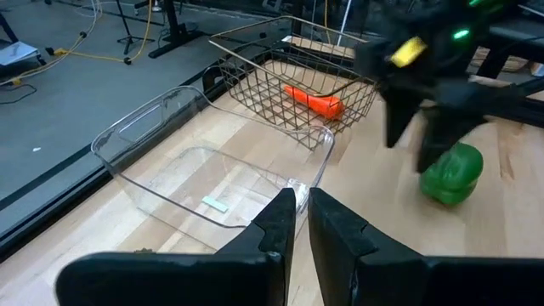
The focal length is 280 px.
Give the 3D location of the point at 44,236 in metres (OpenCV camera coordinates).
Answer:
(-0.290, 0.102, 0.344)

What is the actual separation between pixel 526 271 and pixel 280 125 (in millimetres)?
491

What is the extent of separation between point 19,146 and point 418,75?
7.532ft

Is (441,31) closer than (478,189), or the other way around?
(441,31)

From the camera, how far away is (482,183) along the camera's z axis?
42.0cm

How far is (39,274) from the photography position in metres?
0.31

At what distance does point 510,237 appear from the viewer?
35.2cm

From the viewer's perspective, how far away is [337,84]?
24.95 inches

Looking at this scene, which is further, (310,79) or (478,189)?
(310,79)

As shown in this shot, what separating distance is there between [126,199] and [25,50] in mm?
2958

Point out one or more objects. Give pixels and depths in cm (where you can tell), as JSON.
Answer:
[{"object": "carrot", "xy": [314, 101], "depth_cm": 52.3}, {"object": "clear plastic bin", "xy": [212, 184]}]

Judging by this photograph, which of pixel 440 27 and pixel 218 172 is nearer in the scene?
pixel 440 27

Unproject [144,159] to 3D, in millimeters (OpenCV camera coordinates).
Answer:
(-212, 6, 448)

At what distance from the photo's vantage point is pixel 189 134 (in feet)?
1.63

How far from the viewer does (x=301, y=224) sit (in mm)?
362

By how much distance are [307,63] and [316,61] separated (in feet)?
0.08

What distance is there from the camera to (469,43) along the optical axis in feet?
0.82

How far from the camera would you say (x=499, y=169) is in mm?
442
